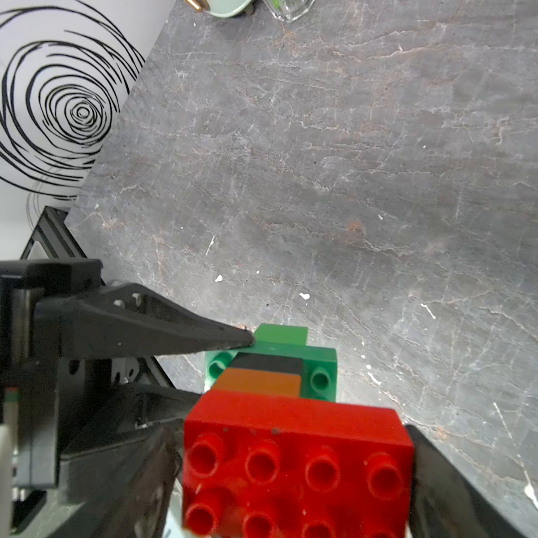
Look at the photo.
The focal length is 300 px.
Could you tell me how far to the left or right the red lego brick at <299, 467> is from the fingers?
3 millimetres right
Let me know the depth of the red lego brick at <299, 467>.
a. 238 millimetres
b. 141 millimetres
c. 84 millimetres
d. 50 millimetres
c
